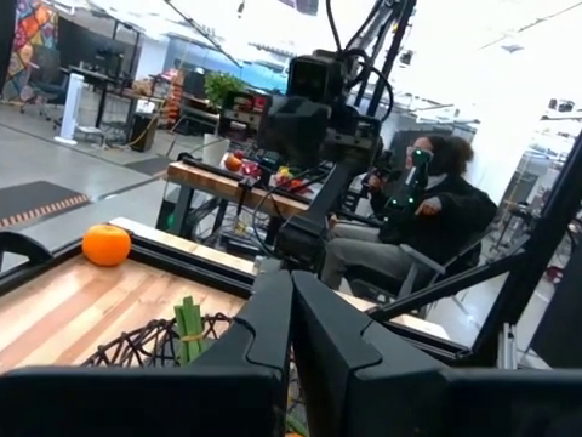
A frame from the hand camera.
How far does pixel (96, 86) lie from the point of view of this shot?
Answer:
Approx. 5.26 metres.
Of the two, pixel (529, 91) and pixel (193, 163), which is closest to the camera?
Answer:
Pixel (193, 163).
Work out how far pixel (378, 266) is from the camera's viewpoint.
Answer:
Approx. 1.93 metres.
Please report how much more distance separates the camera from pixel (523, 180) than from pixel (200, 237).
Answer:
Approx. 2.54 metres.
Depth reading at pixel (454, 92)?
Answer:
Approx. 4.97 metres.
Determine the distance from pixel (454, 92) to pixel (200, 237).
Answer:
Approx. 3.89 metres.
